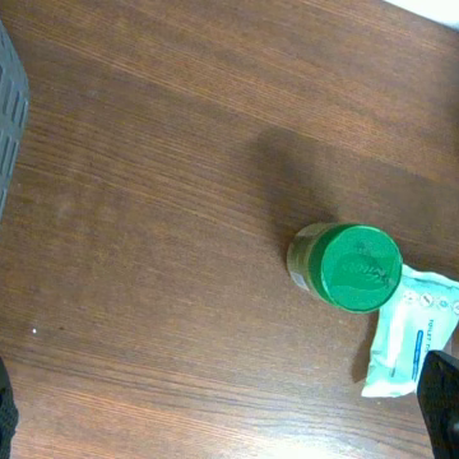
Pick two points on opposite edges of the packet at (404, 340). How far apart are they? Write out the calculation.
Actual size ≈ 13.2 cm
Edge pixels: (375, 397), (440, 275)
Size in the image = √((440 - 375)² + (397 - 275)²) = 138 px
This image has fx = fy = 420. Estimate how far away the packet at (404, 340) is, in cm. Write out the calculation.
Distance = focal length · actual size / size in the image = 420 · 13.2 / 138 = 40.2 cm
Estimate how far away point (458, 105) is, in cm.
41.2
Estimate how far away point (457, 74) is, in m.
0.41
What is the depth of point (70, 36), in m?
0.36
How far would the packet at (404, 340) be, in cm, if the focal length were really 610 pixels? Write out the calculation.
Distance = focal length · actual size / size in the image = 610 · 13.2 / 138 = 58.3 cm
